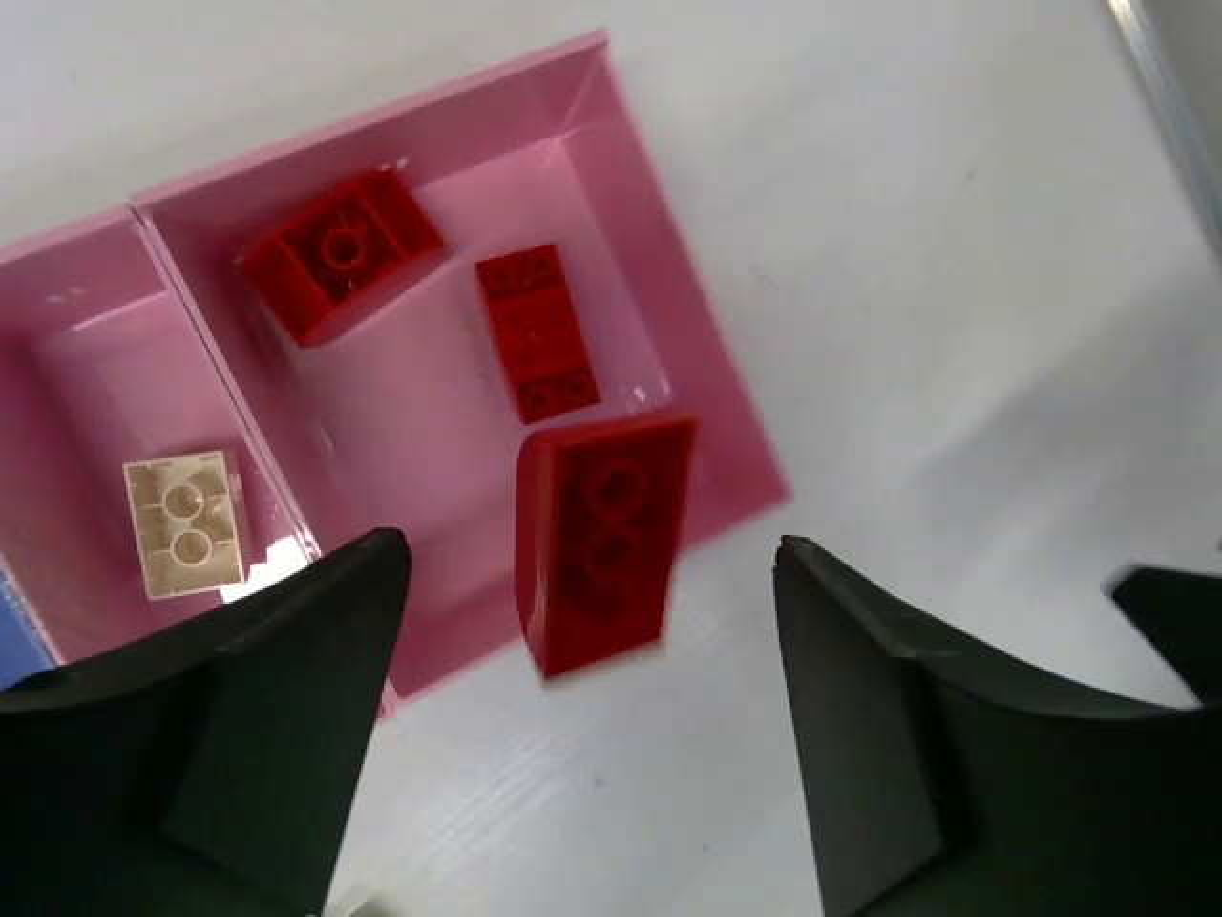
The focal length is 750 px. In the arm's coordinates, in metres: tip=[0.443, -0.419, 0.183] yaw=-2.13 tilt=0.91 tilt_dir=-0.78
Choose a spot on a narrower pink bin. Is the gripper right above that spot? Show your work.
Narrower pink bin: at (77, 383)
Spot straight below the gripper: (491, 504)
Error right in the picture ≈ -0.148 m
Error up in the picture ≈ 0.046 m
Picture right, in the arm's axes = (cos(yaw), sin(yaw)) = (cos(-2.13), sin(-2.13)) = (-0.531, -0.848)
Picture up, in the arm's axes = (-sin(yaw), cos(yaw)) = (0.848, -0.531)
Move = error right × picture right + error up × picture up = -0.148 × (-0.531, -0.848) + 0.046 × (0.848, -0.531) = (0.118, 0.101) m
Target = tip + move = (0.443, -0.419) + (0.118, 0.101) = (0.561, -0.318) m
Distance to move = √(0.118² + 0.101²) = 0.155 m
Lined up (within 0.02 m)? 0.155 ≥ 0.02, so no
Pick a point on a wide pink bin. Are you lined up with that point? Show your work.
Wide pink bin: at (669, 287)
Spot straight below the gripper: (491, 504)
Error right in the picture ≈ 0.058 m
Error up in the picture ≈ 0.081 m
Picture right, in the arm's axes = (cos(yaw), sin(yaw)) = (cos(-2.13), sin(-2.13)) = (-0.531, -0.848)
Picture up, in the arm's axes = (-sin(yaw), cos(yaw)) = (0.848, -0.531)
Move = error right × picture right + error up × picture up = 0.058 × (-0.531, -0.848) + 0.081 × (0.848, -0.531) = (0.038, -0.092) m
Target = tip + move = (0.443, -0.419) + (0.038, -0.092) = (0.481, -0.511) m
Distance to move = √(0.038² + (-0.092)²) = 0.100 m
Lined up (within 0.02 m)? 0.100 ≥ 0.02, so no
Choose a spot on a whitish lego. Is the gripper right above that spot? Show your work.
Whitish lego: at (184, 522)
Spot straight below the gripper: (491, 504)
Error right in the picture ≈ -0.109 m
Error up in the picture ≈ -0.003 m
Picture right, in the arm's axes = (cos(yaw), sin(yaw)) = (cos(-2.13), sin(-2.13)) = (-0.531, -0.848)
Picture up, in the arm's axes = (-sin(yaw), cos(yaw)) = (0.848, -0.531)
Move = error right × picture right + error up × picture up = -0.109 × (-0.531, -0.848) + (-0.003) × (0.848, -0.531) = (0.055, 0.094) m
Target = tip + move = (0.443, -0.419) + (0.055, 0.094) = (0.498, -0.325) m
Distance to move = √(0.055² + 0.094²) = 0.109 m
Lined up (within 0.02 m)? 0.109 ≥ 0.02, so no
